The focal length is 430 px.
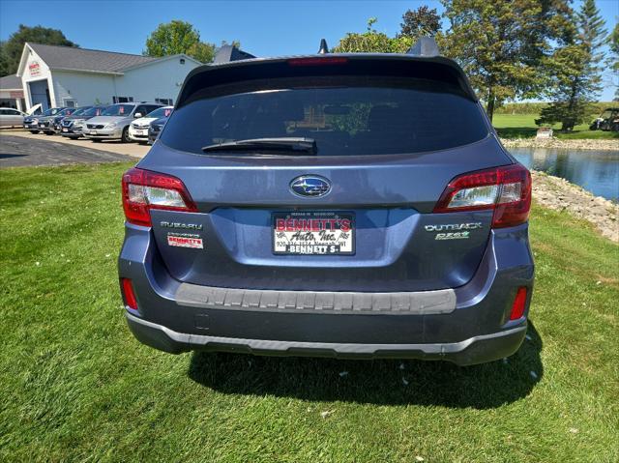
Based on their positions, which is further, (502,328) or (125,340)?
(125,340)

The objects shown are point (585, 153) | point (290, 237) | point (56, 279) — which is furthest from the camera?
point (585, 153)

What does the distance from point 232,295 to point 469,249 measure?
112 centimetres

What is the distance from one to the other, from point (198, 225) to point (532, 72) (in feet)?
140

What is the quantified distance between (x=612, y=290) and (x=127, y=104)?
21.5m

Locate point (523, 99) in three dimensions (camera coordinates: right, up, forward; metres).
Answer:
(20.02, 12.38, 40.00)

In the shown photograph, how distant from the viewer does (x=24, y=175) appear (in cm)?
1066

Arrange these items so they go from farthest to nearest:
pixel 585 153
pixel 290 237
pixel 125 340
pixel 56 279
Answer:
pixel 585 153 → pixel 56 279 → pixel 125 340 → pixel 290 237

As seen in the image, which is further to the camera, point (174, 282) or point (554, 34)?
point (554, 34)

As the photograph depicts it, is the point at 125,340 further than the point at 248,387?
Yes

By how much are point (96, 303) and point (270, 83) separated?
8.42 ft

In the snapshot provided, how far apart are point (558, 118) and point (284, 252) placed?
54290 millimetres

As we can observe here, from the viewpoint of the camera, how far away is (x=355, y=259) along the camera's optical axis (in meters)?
1.97

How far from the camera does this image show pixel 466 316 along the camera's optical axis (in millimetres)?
1955

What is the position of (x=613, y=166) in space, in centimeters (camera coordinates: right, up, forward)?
(1512, 322, 2128)

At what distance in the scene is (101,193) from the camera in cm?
841

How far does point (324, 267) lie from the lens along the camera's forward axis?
200 cm

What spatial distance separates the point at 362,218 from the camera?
1.93 meters

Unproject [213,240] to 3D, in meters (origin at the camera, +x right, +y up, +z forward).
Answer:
(-0.46, -0.04, 2.04)

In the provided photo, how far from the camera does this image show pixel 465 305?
1943 millimetres

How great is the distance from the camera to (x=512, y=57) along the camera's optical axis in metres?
38.7

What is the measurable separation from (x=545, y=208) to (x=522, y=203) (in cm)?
855

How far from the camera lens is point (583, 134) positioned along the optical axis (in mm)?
40156
